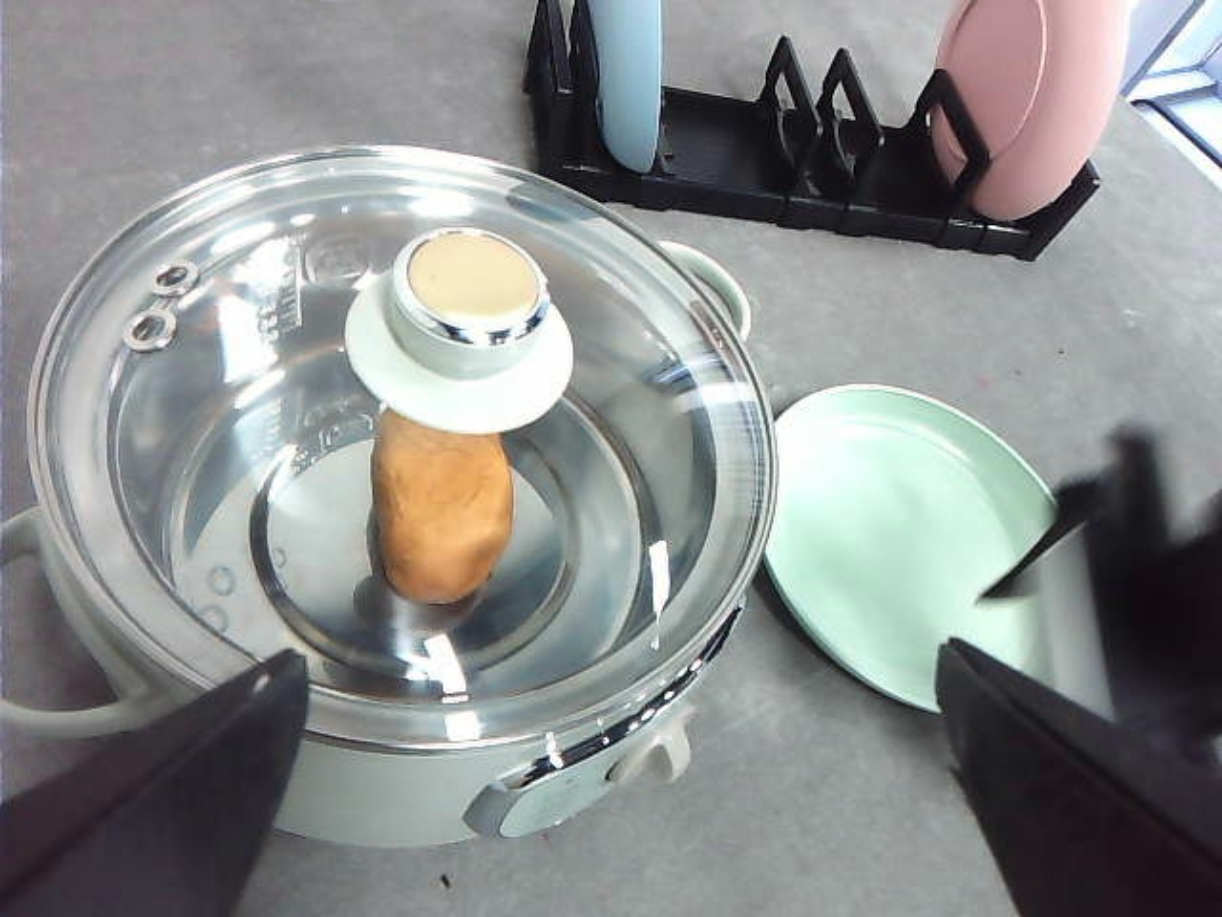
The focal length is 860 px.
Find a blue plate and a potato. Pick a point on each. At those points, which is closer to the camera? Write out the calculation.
Blue plate: at (627, 77), depth ≈ 49.0 cm
Potato: at (443, 509), depth ≈ 31.9 cm
Comparison: 31.9 < 49.0
Answer: potato
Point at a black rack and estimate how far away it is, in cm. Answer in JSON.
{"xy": [802, 161], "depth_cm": 61.2}
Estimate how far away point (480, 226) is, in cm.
37.5
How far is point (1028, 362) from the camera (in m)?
0.629
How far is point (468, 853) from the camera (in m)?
0.353
